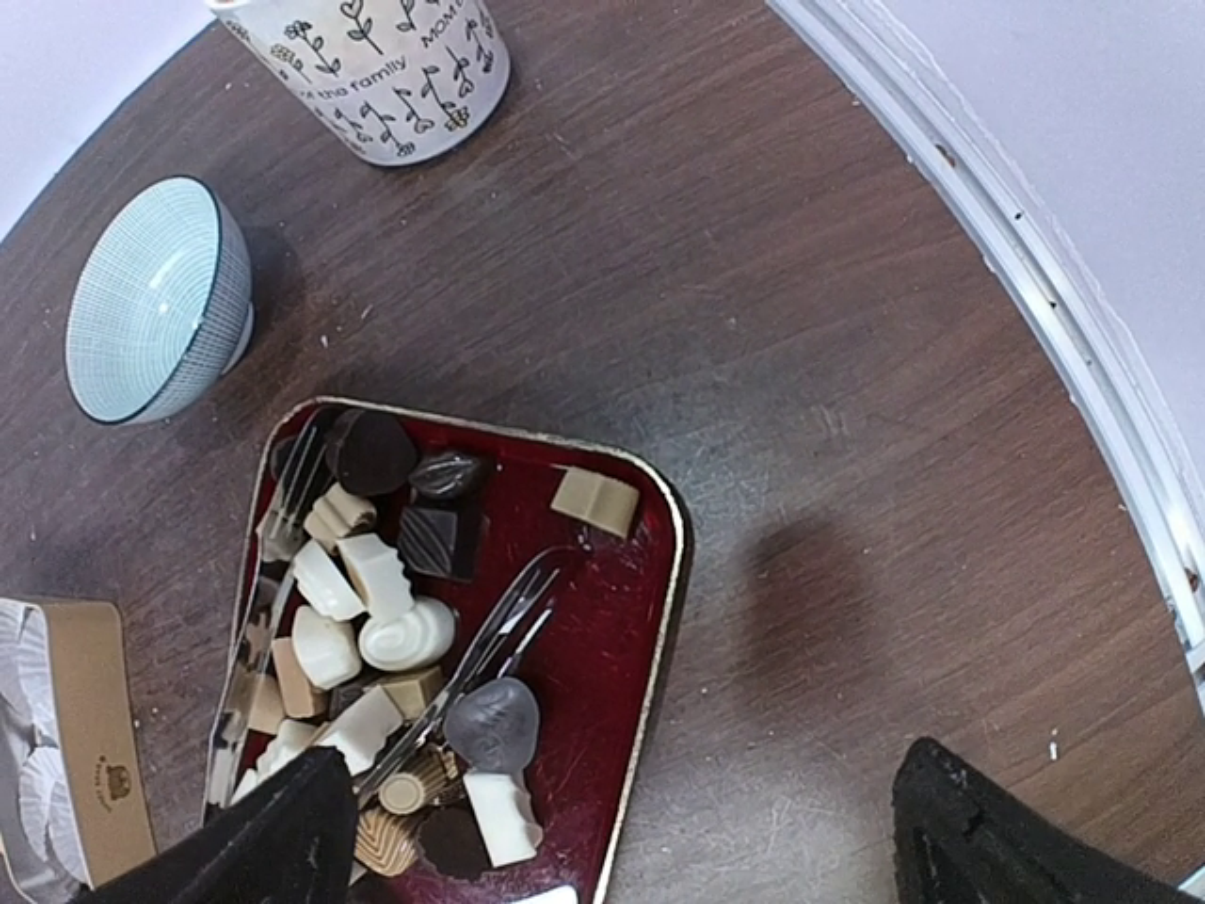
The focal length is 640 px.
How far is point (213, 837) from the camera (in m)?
0.06
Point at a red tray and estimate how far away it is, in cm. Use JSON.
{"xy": [592, 667], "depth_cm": 20.9}
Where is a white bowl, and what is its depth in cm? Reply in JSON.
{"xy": [160, 319], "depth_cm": 25.6}
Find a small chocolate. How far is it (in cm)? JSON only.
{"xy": [369, 447], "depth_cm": 21.7}
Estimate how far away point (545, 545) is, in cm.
22.1
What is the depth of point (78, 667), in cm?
22.7
